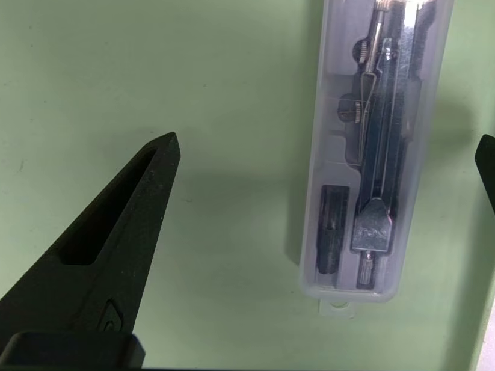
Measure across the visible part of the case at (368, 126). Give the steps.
Actual size ~ 3.8 cm
Edge pixels: (314, 122), (427, 132)
Apparent size = sqrt((427 - 314)**2 + (132 - 122)**2) = 113 px
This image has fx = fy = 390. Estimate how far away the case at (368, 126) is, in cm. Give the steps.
Depth = focal length * actual size / apparent size = 390 * 3.8 / 113 = 13.1 cm
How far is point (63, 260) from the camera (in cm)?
7.4
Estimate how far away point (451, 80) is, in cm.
12.8
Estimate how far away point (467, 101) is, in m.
0.13
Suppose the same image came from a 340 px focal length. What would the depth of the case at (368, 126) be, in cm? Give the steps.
Depth = focal length * actual size / apparent size = 340 * 3.8 / 113 = 11.4 cm
